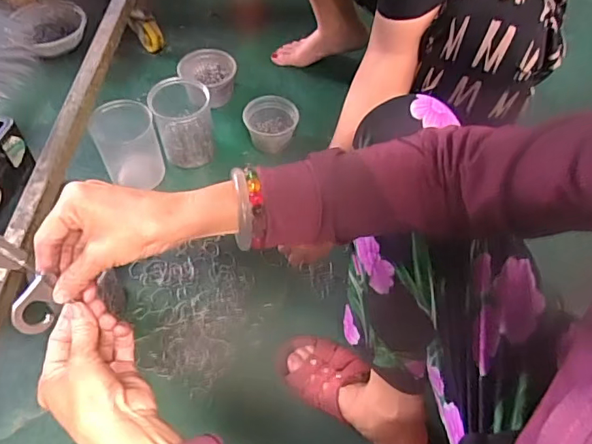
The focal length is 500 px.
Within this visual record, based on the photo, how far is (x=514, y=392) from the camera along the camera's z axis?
17.63 inches

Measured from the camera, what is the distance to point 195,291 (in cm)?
80.2

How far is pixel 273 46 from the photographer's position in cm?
127.5

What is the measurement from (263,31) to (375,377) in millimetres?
973

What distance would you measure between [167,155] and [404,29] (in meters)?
0.515

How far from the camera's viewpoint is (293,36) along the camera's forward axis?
127.5 cm

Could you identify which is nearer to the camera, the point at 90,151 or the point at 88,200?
the point at 88,200

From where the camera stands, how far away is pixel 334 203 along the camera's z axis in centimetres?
37.6

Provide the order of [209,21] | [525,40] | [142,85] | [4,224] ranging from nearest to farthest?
[525,40] < [4,224] < [142,85] < [209,21]

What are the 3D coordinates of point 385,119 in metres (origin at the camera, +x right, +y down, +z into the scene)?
(0.090, -0.103, 0.498)

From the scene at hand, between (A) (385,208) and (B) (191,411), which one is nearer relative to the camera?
(A) (385,208)

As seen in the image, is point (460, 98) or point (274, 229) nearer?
point (274, 229)

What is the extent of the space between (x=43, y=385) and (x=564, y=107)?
1280mm

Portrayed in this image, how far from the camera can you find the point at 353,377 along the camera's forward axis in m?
0.671

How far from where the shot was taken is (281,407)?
71.4 cm

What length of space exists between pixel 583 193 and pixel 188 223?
258 millimetres

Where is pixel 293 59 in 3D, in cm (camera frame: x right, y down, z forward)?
(-0.7, -37.0, 113.1)

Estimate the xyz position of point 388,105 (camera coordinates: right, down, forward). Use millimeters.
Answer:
(95, -120, 511)

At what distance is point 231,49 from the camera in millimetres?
1256

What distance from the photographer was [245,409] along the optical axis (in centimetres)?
70.5

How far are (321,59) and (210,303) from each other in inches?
24.60

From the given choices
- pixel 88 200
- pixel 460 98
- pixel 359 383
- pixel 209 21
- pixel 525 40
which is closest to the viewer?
pixel 88 200

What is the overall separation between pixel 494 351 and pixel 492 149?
0.681ft
